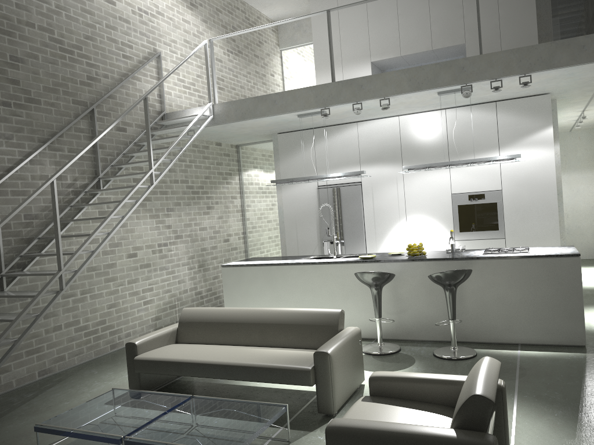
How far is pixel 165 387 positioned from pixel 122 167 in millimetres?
3187

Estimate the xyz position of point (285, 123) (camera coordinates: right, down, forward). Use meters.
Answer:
(-0.17, -1.52, 7.87)

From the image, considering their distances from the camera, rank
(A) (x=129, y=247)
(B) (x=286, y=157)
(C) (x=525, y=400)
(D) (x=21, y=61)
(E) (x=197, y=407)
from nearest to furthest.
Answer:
(E) (x=197, y=407) → (C) (x=525, y=400) → (D) (x=21, y=61) → (A) (x=129, y=247) → (B) (x=286, y=157)

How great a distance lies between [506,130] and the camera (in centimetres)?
730

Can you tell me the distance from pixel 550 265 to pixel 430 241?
2468 mm

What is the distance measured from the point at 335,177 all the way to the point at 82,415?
4357mm

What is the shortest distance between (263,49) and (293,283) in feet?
20.9

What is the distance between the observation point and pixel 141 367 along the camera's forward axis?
15.5 feet

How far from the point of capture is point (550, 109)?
7058 mm

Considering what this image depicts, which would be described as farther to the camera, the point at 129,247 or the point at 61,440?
the point at 129,247

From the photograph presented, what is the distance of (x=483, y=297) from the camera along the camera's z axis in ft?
18.8

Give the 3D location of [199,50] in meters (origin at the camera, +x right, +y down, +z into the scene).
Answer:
(-1.70, -2.98, 8.92)

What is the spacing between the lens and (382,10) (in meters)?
10.1

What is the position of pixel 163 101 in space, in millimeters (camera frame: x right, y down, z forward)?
(-2034, -1857, 7859)

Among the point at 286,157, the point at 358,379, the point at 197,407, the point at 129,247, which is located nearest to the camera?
the point at 197,407

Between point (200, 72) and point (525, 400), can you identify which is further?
point (200, 72)

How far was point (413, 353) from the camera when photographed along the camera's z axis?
221 inches

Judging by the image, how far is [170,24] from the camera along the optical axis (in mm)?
8228

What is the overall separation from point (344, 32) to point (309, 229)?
14.4 ft

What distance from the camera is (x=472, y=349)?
548 cm

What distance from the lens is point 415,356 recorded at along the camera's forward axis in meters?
5.51

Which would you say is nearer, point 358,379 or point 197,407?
point 197,407

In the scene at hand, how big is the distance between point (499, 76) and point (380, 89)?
140 cm
